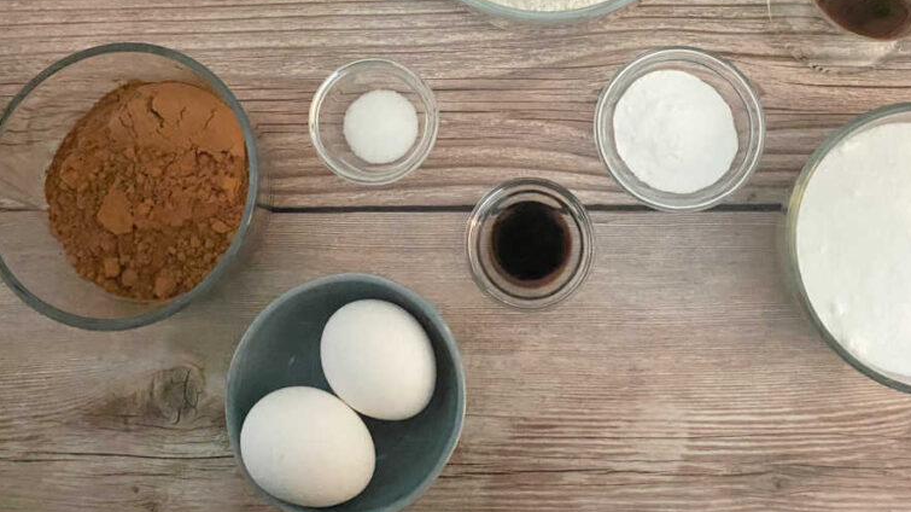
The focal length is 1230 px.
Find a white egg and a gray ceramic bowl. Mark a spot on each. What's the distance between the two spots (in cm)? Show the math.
White egg: pixel (307, 447), depth ≈ 49.6 cm
Gray ceramic bowl: pixel (302, 365), depth ≈ 54.0 cm
Difference in the image plane ≈ 2.5 cm
Depth difference = 54.0 - 49.6 = 4.4 cm
Total distance = √(difference in the image plane² + depth difference²) = √(2.5² + 4.4²) = 5.1 cm
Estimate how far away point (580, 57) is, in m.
0.577
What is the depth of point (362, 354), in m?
0.506
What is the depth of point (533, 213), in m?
0.567
